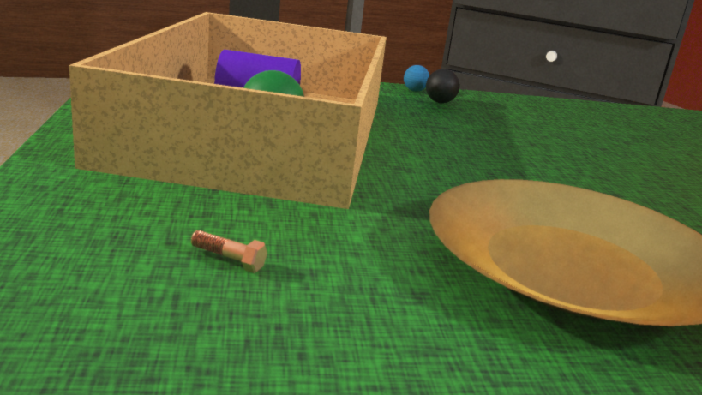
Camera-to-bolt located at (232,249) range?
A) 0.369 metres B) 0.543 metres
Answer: A
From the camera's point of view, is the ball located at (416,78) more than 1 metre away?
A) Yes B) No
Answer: B
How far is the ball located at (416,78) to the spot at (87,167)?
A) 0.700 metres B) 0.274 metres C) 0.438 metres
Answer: C
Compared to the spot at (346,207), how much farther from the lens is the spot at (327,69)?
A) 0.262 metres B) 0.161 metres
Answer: A
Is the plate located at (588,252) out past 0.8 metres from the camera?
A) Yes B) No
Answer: B
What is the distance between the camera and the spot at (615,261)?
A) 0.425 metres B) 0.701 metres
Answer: A
